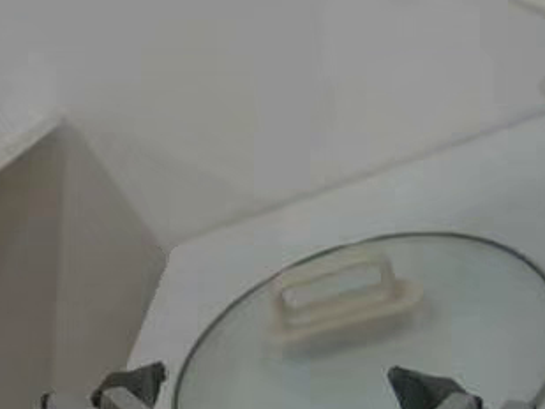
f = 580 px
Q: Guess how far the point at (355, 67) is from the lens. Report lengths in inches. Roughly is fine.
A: 25 inches
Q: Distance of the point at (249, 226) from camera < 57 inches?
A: yes
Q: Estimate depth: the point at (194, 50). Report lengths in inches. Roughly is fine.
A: 25 inches
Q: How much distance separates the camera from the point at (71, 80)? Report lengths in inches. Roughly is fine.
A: 26 inches
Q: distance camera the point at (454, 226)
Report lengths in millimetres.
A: 518 millimetres
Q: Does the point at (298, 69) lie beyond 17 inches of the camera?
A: yes
